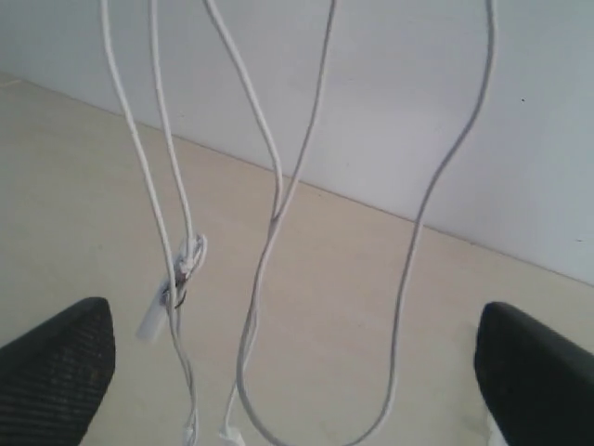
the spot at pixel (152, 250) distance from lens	469 millimetres
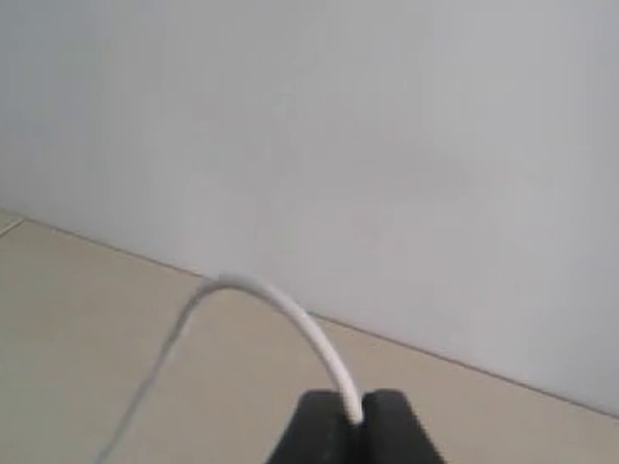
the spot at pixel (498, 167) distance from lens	625 millimetres
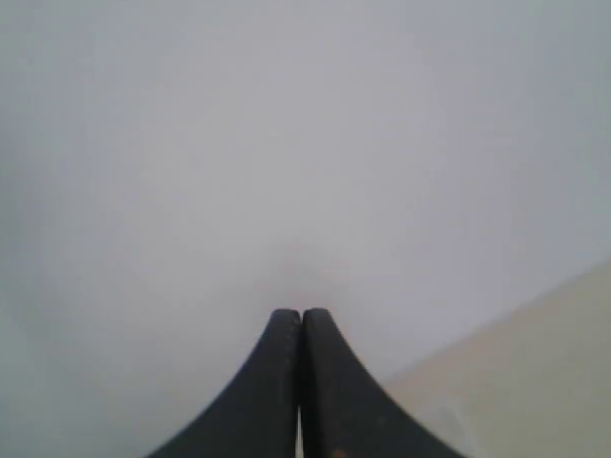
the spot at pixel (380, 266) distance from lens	690 millimetres
